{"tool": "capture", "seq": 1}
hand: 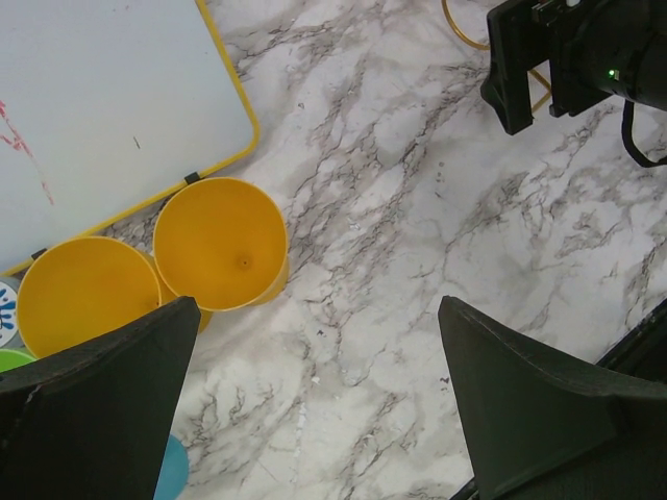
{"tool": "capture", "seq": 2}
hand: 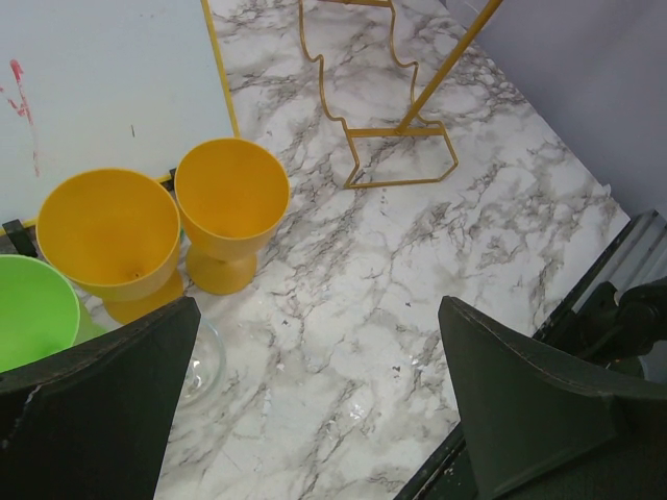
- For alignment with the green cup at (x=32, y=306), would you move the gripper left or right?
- Left, that's it.
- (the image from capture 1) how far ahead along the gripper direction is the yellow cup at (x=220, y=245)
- Something like 13.9 centimetres.
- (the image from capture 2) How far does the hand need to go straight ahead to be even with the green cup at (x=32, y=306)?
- Around 7.5 centimetres to go.
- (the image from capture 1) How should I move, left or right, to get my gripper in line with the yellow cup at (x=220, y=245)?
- Left, judging by the image.
